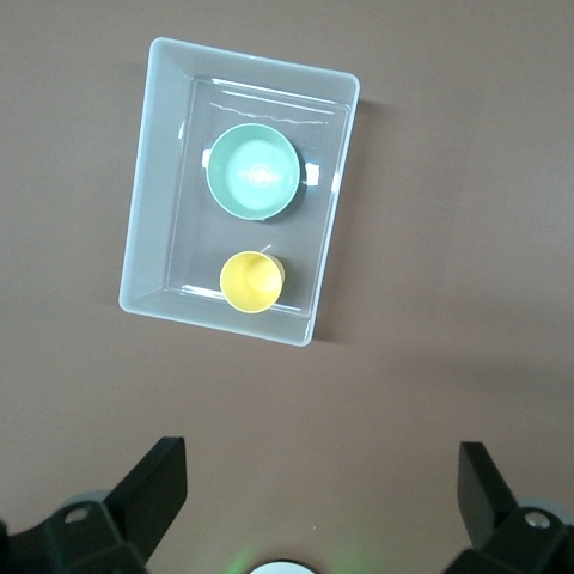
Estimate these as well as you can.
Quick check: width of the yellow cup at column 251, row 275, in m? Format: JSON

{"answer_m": 0.084}

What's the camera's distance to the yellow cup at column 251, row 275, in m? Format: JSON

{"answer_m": 0.612}

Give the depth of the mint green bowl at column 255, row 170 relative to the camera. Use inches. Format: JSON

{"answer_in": 25.0}

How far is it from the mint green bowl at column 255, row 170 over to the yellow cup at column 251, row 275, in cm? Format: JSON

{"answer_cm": 14.7}

